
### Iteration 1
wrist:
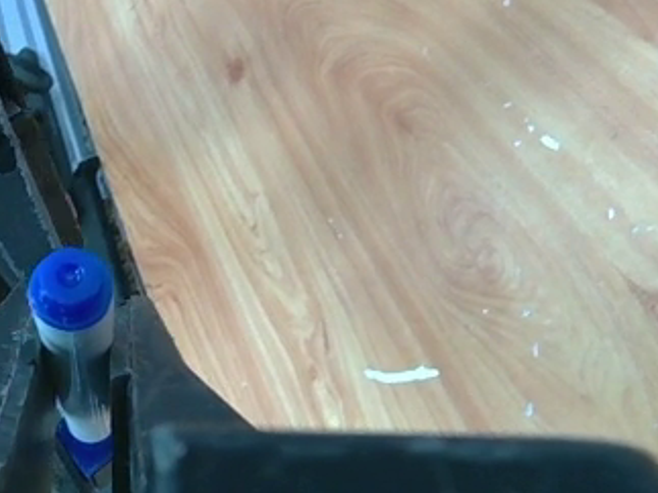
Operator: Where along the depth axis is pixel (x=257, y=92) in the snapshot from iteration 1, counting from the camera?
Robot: 18.6 inches

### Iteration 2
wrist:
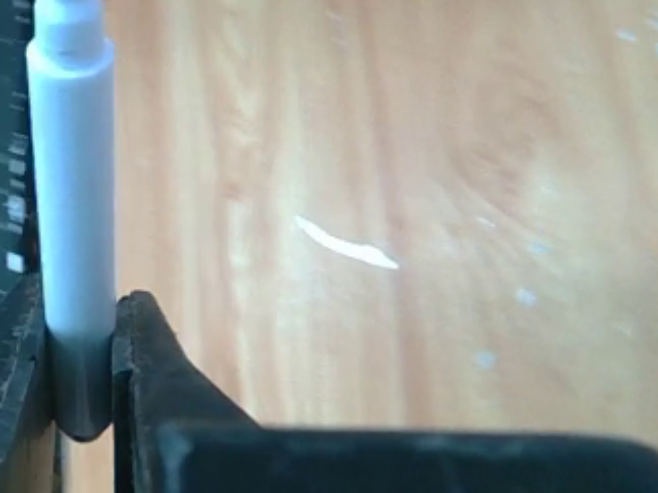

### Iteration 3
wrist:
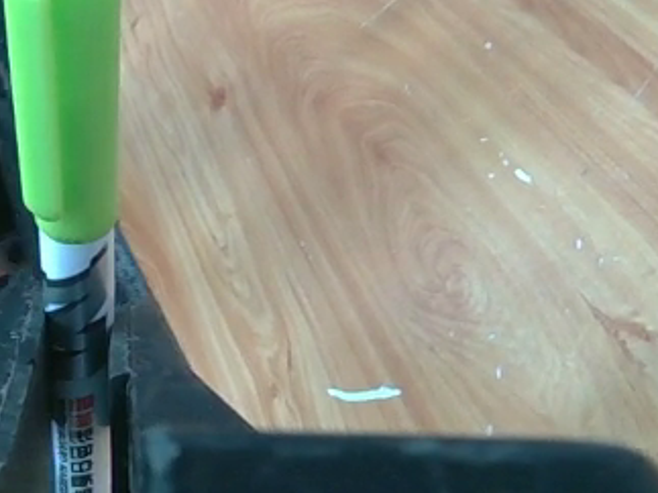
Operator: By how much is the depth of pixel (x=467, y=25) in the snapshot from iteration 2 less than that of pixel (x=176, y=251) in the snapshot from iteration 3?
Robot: 6.8 inches
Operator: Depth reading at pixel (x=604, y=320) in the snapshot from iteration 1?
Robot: 12.8 inches
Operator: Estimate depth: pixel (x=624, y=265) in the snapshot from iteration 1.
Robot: 12.8 inches
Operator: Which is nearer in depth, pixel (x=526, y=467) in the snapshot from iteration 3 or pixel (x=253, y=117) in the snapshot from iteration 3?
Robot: Pixel (x=526, y=467) in the snapshot from iteration 3
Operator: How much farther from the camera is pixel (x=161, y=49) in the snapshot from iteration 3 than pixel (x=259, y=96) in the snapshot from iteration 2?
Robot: 9.5 inches
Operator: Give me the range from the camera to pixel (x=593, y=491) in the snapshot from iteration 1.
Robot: 1.4 inches
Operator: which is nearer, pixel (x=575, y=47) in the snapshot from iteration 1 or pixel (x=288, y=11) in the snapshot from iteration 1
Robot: Pixel (x=575, y=47) in the snapshot from iteration 1
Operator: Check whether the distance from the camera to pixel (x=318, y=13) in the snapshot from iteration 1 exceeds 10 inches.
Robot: Yes
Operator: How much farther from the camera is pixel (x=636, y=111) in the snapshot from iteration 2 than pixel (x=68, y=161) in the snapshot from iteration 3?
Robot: 6.8 inches
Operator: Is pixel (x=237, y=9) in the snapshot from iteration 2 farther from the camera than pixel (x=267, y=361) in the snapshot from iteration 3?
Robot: No
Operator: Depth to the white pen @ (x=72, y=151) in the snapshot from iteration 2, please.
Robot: 3.6 inches
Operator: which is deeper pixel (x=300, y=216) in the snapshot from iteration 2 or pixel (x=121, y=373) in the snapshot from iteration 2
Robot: Pixel (x=300, y=216) in the snapshot from iteration 2
